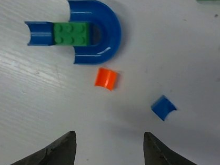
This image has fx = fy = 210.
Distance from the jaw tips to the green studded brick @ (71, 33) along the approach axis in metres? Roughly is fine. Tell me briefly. About 0.05 m.
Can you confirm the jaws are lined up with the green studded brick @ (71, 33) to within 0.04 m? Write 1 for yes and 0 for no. 0
